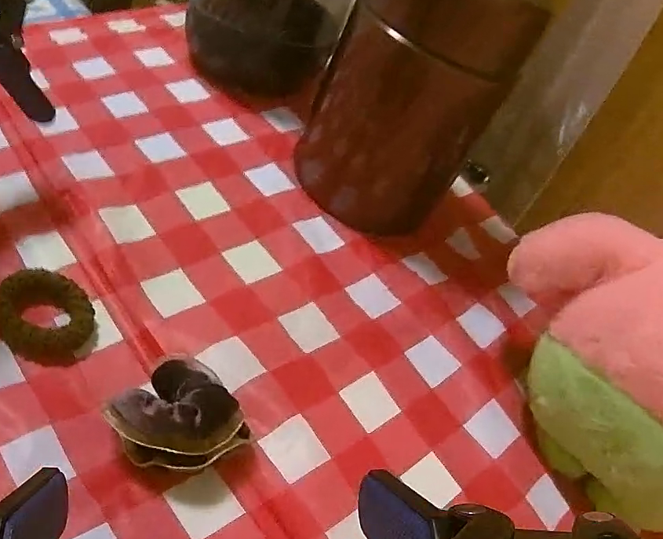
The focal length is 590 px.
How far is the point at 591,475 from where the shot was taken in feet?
1.033

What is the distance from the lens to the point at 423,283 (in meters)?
0.390

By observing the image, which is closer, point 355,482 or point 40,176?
point 355,482

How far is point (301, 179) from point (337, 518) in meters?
0.238

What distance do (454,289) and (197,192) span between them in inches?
7.23

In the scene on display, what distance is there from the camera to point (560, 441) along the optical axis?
31.1cm

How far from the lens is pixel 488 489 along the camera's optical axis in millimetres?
301

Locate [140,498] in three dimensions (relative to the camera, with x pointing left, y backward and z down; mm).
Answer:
(81, -231, 99)

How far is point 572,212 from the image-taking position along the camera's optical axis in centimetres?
43.4

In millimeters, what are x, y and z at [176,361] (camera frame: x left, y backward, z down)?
(69, -253, 41)

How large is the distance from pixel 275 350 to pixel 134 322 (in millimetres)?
77

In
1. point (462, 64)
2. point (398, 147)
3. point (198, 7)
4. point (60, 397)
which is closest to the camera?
point (60, 397)

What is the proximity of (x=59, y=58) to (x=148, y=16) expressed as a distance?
0.121m

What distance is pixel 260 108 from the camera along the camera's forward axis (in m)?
0.458

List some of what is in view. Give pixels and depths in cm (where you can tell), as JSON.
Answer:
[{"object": "dark glass jar", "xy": [270, 8]}, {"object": "brown ring-shaped hair tie", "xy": [44, 314]}, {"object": "dark red canister", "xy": [419, 86], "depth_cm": 33.4}, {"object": "crumpled dark purple scrunchie", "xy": [180, 416], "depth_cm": 22.4}]

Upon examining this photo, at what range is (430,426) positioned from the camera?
12.39 inches

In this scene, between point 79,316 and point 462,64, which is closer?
point 79,316

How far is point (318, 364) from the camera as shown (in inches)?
12.42
